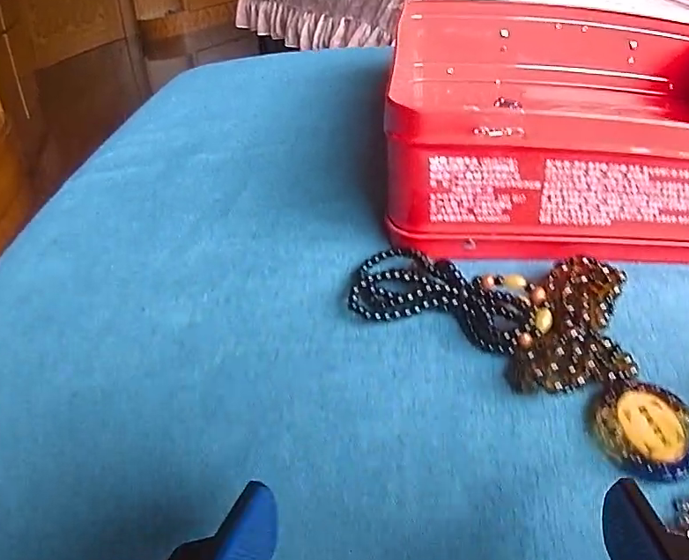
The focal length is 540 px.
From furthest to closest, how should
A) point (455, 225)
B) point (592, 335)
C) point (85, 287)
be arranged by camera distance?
point (85, 287), point (455, 225), point (592, 335)

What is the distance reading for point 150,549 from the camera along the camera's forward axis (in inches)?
5.47

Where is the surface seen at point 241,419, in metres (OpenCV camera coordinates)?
(-0.035, 0.045, 0.173)

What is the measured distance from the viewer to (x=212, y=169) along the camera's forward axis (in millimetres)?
314

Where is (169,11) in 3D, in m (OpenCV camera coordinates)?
(-1.171, -1.722, 3.042)

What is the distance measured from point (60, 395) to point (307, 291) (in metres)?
0.109

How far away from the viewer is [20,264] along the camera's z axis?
0.268 metres

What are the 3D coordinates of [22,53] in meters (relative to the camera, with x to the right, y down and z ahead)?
(-1.468, -1.030, 1.951)

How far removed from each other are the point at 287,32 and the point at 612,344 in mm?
1815

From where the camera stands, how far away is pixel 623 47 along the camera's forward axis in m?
0.349

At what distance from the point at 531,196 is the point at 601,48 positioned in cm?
24.3

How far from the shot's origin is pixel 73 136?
2010 millimetres

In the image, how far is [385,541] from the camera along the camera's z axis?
0.134 m

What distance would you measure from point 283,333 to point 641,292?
5.65 inches

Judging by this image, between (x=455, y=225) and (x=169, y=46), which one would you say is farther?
(x=169, y=46)

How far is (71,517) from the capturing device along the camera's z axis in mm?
149

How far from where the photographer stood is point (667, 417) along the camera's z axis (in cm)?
14.2

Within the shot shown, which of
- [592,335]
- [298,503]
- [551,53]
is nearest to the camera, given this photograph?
[298,503]

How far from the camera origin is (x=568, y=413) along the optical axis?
15.7 centimetres

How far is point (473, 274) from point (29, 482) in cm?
18.9

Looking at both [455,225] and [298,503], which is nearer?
[298,503]

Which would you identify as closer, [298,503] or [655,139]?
[298,503]

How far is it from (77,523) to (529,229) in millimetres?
199
